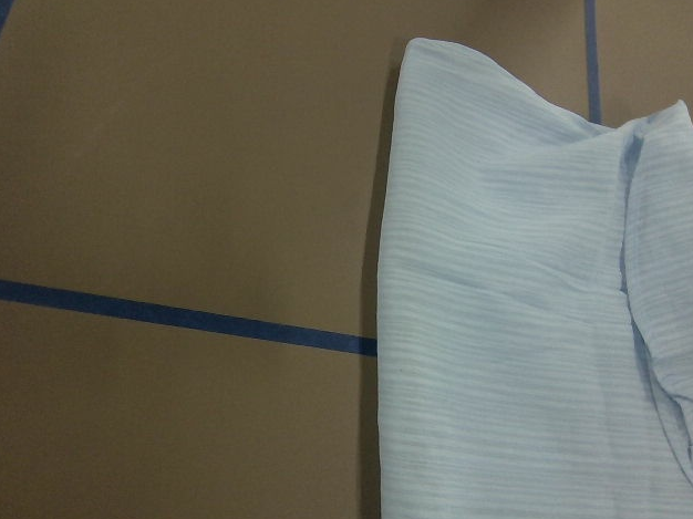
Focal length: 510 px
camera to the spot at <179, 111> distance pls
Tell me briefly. Roughly 30.5 cm.
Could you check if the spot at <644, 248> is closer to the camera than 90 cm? Yes
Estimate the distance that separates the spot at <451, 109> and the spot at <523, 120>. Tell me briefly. Roughly 5.3 cm.
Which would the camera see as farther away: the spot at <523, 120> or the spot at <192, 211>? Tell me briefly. The spot at <523, 120>.
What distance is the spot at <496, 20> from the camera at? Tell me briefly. Estimated at 38.2 cm.
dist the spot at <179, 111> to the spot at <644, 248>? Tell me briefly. Just about 31.3 cm.
